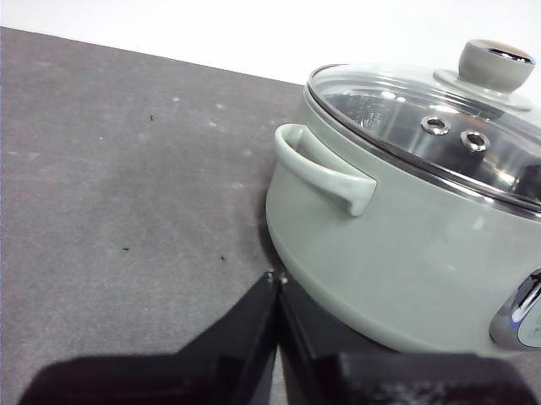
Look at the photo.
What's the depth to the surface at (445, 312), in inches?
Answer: 9.4 inches
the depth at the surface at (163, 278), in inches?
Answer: 11.1 inches
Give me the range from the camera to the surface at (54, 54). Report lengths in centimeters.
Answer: 59.2 centimeters
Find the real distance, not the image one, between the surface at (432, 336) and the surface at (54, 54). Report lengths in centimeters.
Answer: 64.2 centimeters
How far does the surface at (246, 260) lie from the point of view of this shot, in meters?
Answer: 0.319 meters
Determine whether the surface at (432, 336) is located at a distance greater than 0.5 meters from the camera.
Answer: no
